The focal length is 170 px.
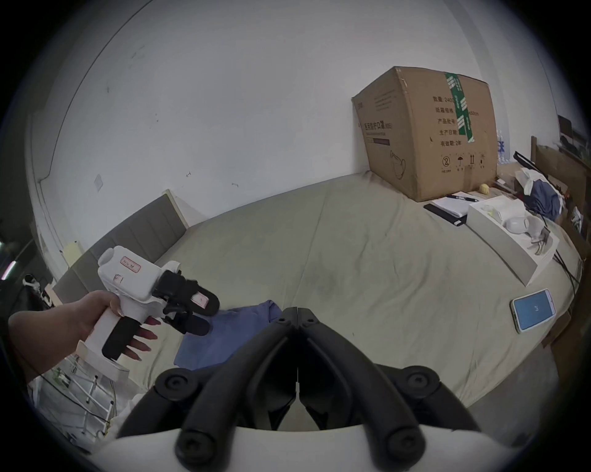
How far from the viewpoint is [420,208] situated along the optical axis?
50.2 cm

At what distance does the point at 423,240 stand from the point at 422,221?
100 mm

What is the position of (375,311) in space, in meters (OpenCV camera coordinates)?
(0.149, 0.139, 0.284)

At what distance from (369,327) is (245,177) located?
1.151 m

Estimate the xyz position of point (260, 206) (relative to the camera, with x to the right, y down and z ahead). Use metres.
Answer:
(-0.208, -0.178, 1.039)

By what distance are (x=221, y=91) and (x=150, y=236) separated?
3.556 ft

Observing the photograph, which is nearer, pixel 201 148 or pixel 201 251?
pixel 201 251

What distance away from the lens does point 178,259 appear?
0.804 m

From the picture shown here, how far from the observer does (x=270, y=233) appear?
26.99 inches

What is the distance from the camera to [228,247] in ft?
2.299

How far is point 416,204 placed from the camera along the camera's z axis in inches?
20.89

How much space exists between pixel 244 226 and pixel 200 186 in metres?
0.664

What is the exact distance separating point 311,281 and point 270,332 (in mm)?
331

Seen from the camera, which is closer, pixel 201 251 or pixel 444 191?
pixel 444 191

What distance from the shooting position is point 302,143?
39.76 inches

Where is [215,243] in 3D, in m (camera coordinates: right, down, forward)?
(-0.380, 0.035, 0.786)

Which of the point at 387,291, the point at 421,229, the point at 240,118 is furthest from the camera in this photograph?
the point at 240,118

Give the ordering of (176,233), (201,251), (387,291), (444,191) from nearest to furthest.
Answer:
(387,291)
(444,191)
(201,251)
(176,233)

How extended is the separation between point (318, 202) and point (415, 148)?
0.482 m

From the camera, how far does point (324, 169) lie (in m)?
1.093

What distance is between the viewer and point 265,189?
3.872 feet

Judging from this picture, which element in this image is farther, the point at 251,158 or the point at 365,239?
the point at 251,158

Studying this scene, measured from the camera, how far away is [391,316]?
26.3 centimetres
